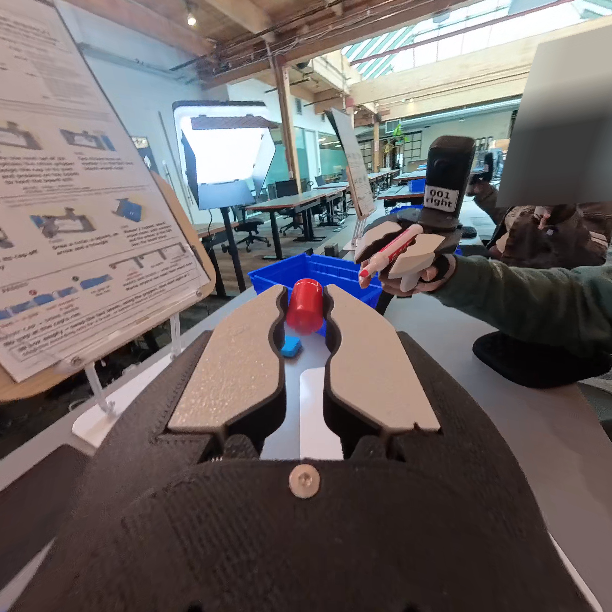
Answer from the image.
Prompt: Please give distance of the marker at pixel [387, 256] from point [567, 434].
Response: 322 millimeters

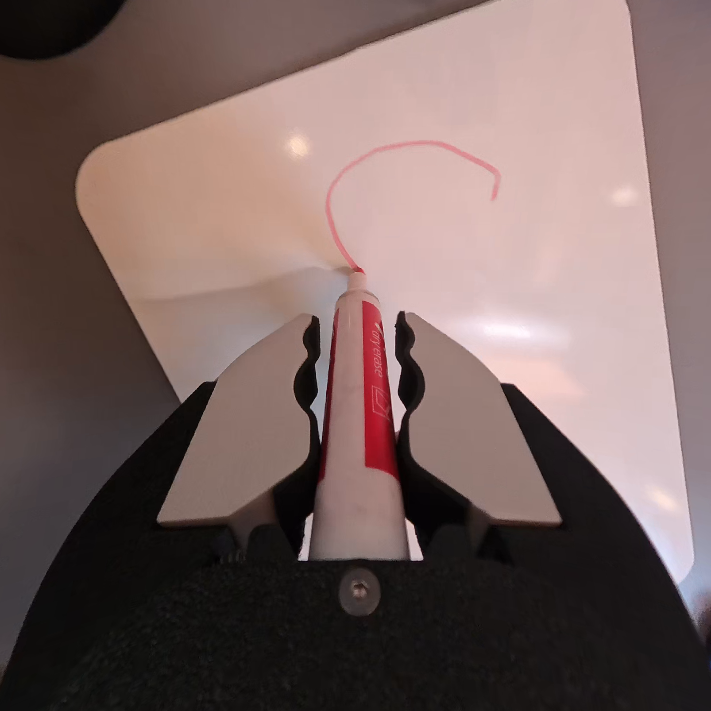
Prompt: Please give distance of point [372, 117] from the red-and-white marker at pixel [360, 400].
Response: 119 millimeters

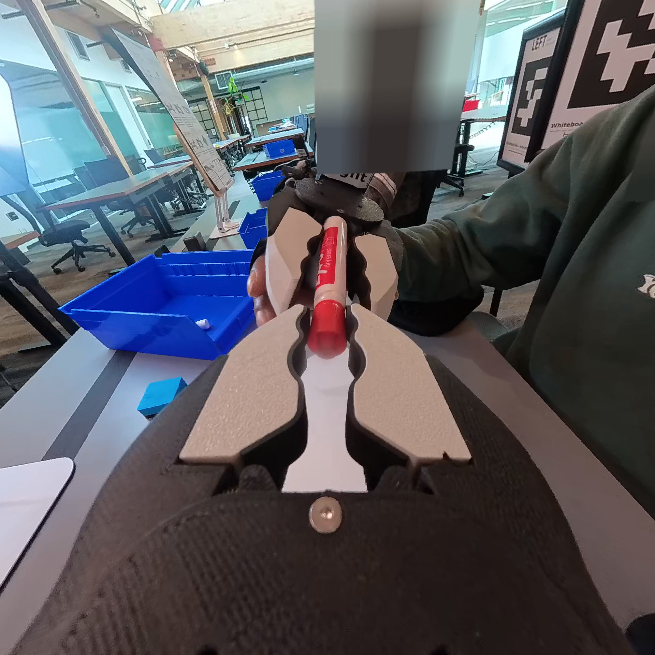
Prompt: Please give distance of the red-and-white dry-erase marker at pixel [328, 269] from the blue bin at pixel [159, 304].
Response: 611 millimeters

